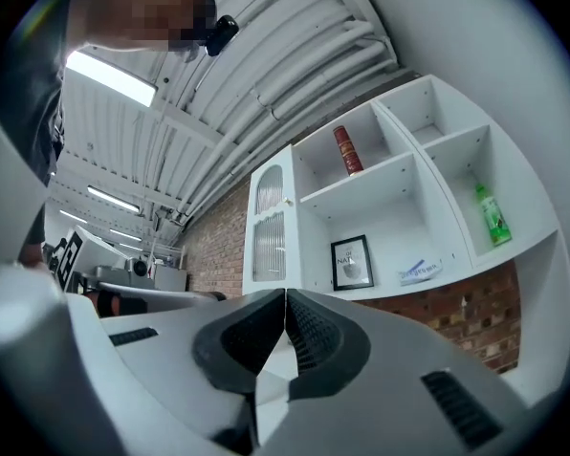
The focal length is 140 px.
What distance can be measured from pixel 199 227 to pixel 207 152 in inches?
53.04

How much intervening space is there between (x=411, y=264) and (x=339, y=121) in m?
0.62

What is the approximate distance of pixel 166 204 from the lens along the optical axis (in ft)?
8.24

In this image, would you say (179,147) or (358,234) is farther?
(179,147)

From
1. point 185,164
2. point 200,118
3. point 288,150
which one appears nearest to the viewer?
point 288,150

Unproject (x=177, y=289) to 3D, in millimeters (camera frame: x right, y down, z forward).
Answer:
(-1685, 977, 1889)

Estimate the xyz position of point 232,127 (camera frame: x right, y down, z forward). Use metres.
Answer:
(-0.470, -0.889, 1.079)

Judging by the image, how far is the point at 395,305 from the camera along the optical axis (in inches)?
17.60

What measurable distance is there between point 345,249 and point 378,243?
134mm

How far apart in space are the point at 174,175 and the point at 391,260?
298.5 cm

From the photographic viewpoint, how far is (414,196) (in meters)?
0.42

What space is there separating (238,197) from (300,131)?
98.4cm

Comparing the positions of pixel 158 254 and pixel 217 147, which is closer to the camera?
pixel 217 147

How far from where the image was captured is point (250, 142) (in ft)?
4.04

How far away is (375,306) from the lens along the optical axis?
498 mm

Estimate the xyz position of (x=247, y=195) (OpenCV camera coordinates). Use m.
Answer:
(-0.403, -0.344, 1.484)

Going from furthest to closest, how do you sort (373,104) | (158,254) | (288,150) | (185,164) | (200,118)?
(158,254) > (185,164) > (200,118) > (288,150) > (373,104)

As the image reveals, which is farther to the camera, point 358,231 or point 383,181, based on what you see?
point 358,231

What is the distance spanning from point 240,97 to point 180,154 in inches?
49.06

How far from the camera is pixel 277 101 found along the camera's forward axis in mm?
1033

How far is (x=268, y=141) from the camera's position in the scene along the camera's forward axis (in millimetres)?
1220

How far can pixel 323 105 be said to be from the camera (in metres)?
1.02

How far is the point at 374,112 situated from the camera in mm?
422
